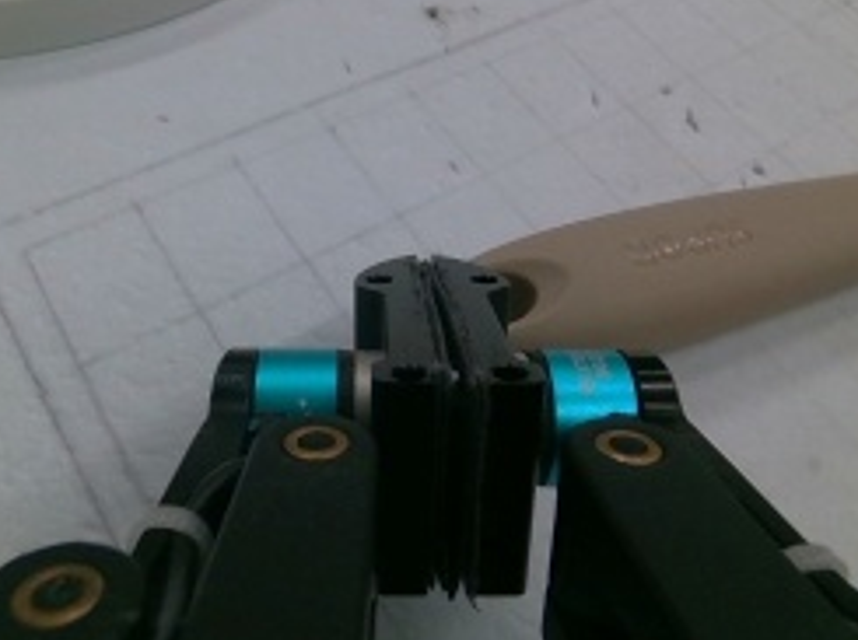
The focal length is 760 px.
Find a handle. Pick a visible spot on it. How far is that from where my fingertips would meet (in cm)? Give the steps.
Where the fingertips would meet: at (415, 337), depth ≈ 11.4 cm
Handle: at (642, 278), depth ≈ 10.4 cm
Ahead = object depth − fingertip depth = 10.4 − 11.4 = -1.0 cm
Right of the fingertips ≈ 3.0 cm
Down from the fingertips ≈ -0.9 cm
Straight-line distance = √(ahead² + right² + down²) = √((-1.0)² + 3.0² + (-0.9)²) = 3.3 cm
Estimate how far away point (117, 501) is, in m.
0.11
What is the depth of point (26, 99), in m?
0.14
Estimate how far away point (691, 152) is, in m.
0.15
